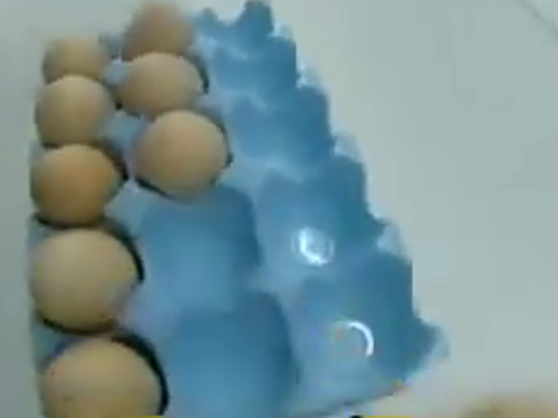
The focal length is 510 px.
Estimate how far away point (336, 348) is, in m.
0.167
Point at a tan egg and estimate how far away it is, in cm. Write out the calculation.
Position in the image: (178, 151)
Opposite edges: (160, 191), (203, 115)
Size in the image = √((203 − 160)² + (191 − 115)²) = 87 px
Physical size ≈ 3.6 cm
Depth = focal length × physical size / size in the image = 510 × 3.6 / 87 = 21.1 cm
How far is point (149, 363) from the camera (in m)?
0.166
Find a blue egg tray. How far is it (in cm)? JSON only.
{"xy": [270, 307], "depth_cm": 17.7}
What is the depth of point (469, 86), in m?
0.287
